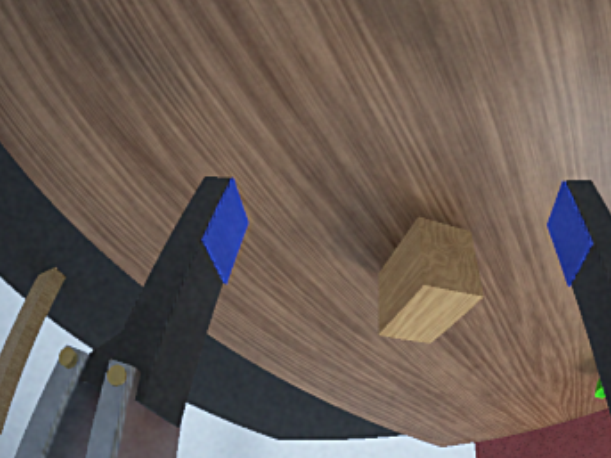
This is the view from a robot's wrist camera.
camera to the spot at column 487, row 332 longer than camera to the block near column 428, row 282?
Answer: Yes.
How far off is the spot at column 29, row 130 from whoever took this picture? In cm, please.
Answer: 16.9 centimeters.
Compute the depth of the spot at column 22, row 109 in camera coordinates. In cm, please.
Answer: 15.9 centimeters.
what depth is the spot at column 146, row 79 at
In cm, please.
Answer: 13.4 centimeters.
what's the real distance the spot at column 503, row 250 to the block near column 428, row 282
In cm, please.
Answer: 6.0 centimeters.
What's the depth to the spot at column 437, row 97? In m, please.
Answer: 0.119 meters.
